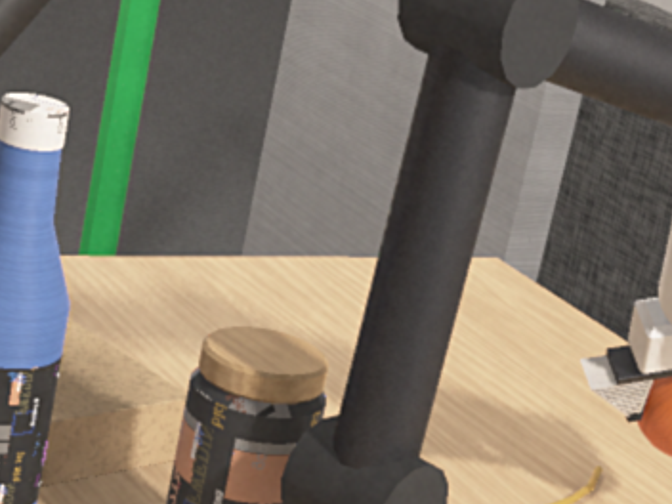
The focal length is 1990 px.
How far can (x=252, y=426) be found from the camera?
3.024 ft

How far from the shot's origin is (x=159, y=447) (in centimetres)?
110.1

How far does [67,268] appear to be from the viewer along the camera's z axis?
1379mm

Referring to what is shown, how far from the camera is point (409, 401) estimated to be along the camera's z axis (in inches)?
33.96

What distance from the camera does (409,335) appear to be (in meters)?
0.85

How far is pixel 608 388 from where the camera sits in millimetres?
1067

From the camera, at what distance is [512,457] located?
3.995 feet

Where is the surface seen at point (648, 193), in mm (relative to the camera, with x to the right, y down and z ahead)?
(396, -74, 2518)

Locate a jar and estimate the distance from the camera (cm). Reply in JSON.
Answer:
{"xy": [237, 468], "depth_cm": 92.9}

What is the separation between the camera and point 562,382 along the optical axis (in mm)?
1360

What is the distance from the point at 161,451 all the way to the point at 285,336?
169 millimetres

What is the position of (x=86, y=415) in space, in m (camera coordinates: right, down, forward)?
(-0.132, 0.087, 1.055)
